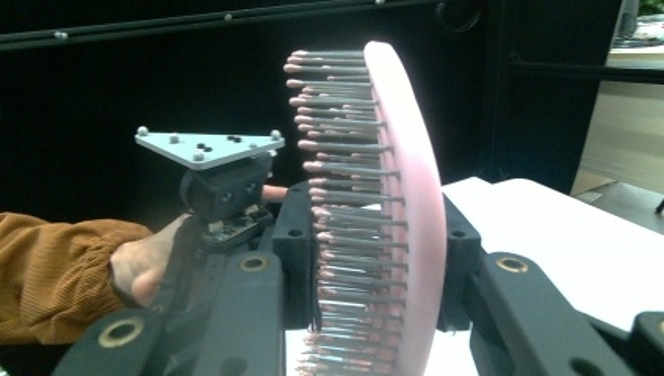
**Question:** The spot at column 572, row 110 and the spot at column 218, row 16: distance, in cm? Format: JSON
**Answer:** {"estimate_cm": 122.1}

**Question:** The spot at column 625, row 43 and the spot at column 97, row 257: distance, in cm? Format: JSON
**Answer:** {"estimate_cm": 199.4}

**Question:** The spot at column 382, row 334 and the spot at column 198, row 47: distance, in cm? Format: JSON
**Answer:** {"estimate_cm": 121.4}

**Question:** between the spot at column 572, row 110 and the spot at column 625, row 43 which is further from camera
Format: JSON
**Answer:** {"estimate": "spot at column 625, row 43"}

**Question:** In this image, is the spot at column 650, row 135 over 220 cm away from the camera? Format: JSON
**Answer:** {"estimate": false}

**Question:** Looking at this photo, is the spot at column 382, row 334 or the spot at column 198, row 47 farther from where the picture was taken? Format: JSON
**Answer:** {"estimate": "spot at column 198, row 47"}

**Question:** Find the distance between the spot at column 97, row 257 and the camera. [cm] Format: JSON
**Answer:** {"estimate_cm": 24.3}

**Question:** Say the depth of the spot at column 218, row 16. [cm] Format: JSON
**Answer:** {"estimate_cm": 108.6}

